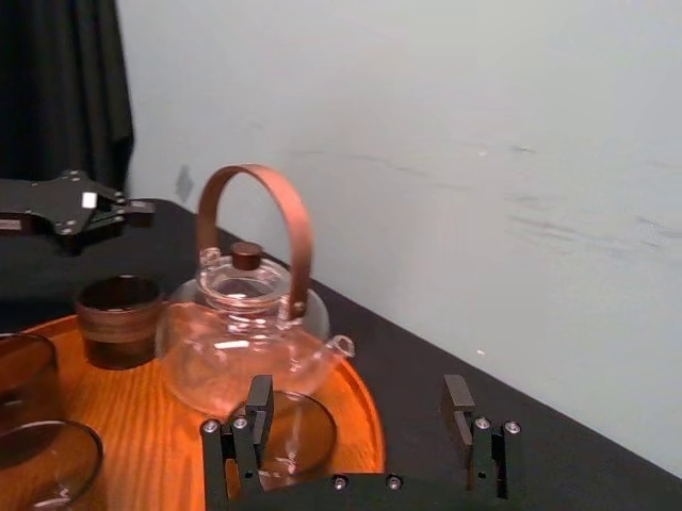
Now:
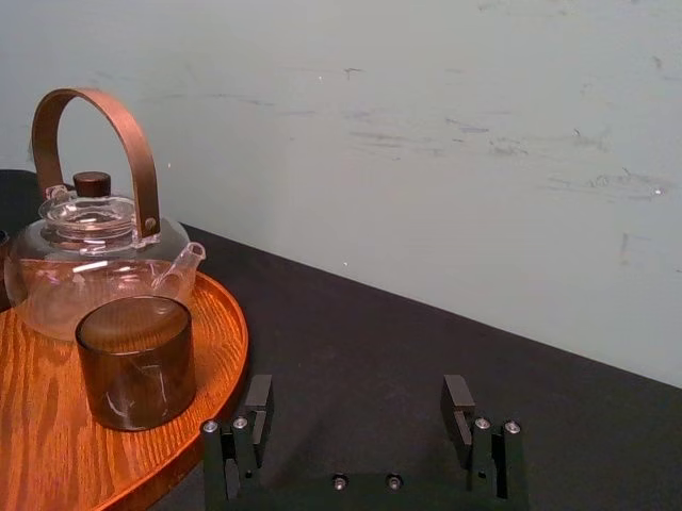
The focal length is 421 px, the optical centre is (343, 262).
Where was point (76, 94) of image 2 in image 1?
[243, 170]
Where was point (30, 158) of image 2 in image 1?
[178, 192]
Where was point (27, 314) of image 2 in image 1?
[169, 376]
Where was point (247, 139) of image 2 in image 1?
[390, 206]
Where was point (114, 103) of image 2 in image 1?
[283, 184]
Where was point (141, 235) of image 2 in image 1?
[287, 319]
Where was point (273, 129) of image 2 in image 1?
[420, 199]
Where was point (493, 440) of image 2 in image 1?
on the gripper
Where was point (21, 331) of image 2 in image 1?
[161, 391]
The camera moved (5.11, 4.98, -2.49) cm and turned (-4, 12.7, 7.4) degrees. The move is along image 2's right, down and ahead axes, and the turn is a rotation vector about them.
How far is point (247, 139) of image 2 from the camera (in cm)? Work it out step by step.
In image 1: (390, 206)
Lens distortion: small
Without the rotation = (390, 206) rotated by (4, -12.7, -7.4) degrees = (287, 176)
Disparity in x = 287 - 247 = 40 px
Pixels from centre = 287 - 343 = -56 px
Depth = (focal length × move right - pixels from centre × move ahead) / disparity = (421 × 5.11 - (-56) × (-2.49)) / 40 = (2151.31 - 139.44) / 40 = 2011.87 / 40 = 50.3 cm
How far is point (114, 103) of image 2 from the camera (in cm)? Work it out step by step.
In image 1: (283, 184)
Lens distortion: small
Without the rotation = (283, 184) rotated by (4, -12.7, -7.4) degrees = (169, 163)
Disparity in y = 163 - 103 = 60 px
Pixels from centre = 163 - 262 = -99 px
Depth = (focal length × move down - pixels from centre × move ahead) / disparity = (421 × 4.98 - (-99) × (-2.49)) / 60 = (2096.58 - 246.51) / 60 = 1850.07 / 60 = 30.8 cm
